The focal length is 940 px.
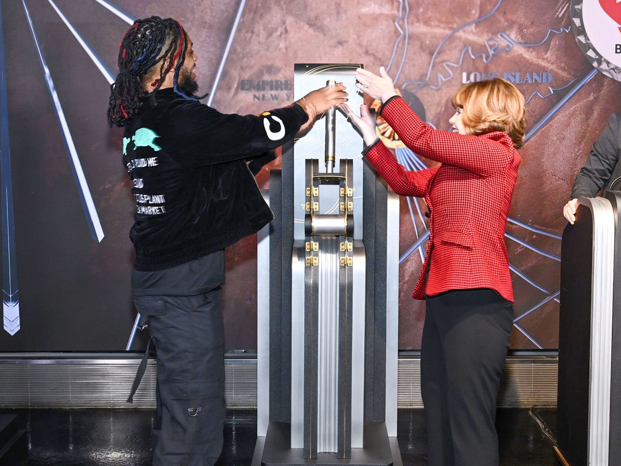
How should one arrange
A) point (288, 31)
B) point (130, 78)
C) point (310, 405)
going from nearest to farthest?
point (130, 78) → point (310, 405) → point (288, 31)

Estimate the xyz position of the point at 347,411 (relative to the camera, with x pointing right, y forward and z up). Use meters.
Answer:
(0.13, 3.36, -0.64)

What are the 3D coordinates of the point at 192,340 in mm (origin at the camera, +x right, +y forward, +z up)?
(-366, 2892, -331)

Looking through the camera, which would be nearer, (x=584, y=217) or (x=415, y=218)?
(x=584, y=217)

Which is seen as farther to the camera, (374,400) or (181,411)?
(374,400)

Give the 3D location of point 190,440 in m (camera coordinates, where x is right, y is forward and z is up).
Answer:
(-0.37, 2.89, -0.64)

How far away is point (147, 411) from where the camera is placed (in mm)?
5051

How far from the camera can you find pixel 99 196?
504cm

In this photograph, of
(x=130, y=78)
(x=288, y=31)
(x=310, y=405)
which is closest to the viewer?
(x=130, y=78)

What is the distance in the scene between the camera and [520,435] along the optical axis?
181 inches

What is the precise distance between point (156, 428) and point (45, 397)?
2008 mm

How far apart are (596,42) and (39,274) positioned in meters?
3.23

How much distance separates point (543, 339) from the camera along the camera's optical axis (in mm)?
5150

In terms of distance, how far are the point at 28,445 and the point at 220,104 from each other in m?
1.99

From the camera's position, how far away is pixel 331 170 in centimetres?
340

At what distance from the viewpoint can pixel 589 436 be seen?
3655mm

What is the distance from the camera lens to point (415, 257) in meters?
5.11

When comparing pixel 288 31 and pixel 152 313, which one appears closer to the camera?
pixel 152 313

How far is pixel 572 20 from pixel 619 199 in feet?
5.59

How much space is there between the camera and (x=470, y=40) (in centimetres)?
497

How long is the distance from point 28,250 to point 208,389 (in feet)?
8.15

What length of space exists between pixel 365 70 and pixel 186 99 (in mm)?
644

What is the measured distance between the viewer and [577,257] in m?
3.83
